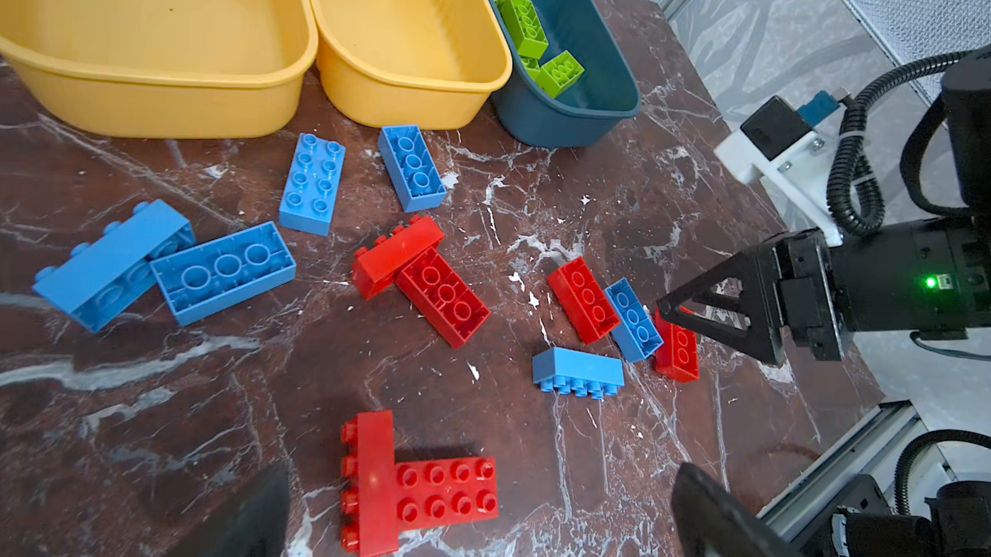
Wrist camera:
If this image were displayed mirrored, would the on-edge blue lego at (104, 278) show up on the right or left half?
right
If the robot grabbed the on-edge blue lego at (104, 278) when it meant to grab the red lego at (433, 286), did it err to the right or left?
left
